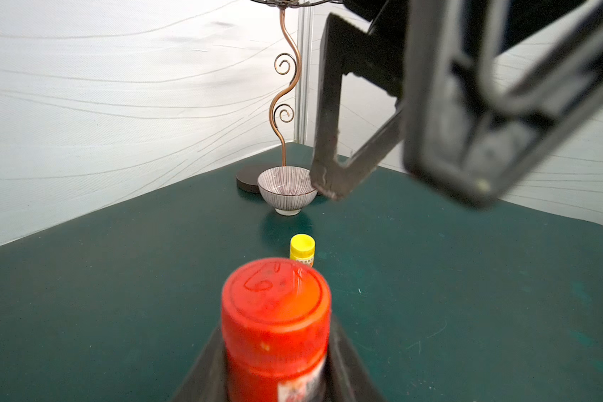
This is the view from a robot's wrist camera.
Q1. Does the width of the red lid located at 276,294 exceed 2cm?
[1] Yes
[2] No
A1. 1

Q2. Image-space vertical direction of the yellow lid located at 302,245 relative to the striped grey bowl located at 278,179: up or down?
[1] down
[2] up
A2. 1

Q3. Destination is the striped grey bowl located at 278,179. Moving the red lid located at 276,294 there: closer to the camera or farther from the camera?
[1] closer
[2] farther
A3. 2

